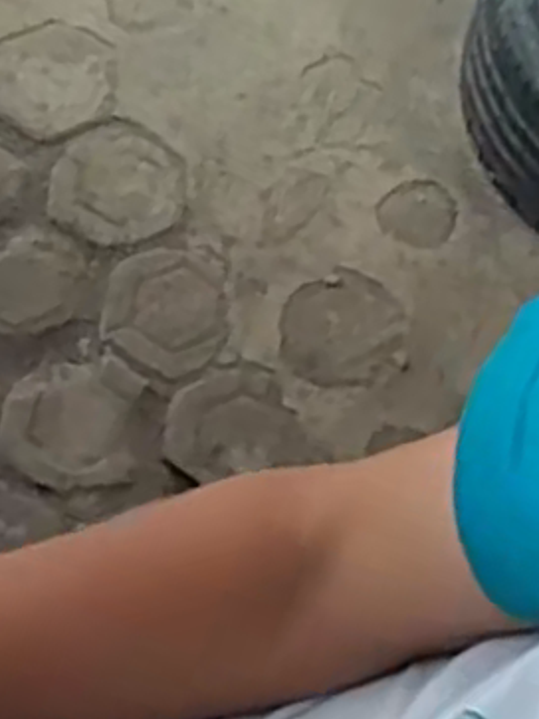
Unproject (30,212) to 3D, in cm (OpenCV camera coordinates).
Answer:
(-33.0, -20.2, 160.2)

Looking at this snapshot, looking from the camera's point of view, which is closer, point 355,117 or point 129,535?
point 129,535

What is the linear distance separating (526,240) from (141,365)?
547 mm

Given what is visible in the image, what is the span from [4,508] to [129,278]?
1.066 ft

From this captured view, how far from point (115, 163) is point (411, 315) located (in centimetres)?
45.9

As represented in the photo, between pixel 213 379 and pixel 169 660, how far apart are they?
111.6 centimetres

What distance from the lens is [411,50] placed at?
5.813 feet

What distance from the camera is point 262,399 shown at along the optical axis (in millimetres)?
1509

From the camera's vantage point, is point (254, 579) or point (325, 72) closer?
point (254, 579)

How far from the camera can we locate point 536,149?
147.1 cm

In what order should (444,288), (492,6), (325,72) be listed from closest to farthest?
(492,6) → (444,288) → (325,72)

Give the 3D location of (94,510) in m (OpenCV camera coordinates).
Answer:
(-0.215, 0.182, 1.462)

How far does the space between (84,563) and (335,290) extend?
1.166 metres

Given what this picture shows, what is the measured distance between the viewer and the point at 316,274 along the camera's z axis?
5.217ft

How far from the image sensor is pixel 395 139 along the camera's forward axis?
1.660m

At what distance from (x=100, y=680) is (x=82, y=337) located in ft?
3.772

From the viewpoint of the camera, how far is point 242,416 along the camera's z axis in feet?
4.901

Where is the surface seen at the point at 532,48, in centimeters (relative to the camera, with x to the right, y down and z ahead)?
(32.3, -38.1, 141.9)

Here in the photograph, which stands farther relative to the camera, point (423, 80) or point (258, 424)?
point (423, 80)

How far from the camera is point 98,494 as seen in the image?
4.804ft

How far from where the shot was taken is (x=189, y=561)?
404 mm

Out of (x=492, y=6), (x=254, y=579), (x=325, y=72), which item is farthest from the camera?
(x=325, y=72)

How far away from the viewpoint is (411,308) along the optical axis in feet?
5.177
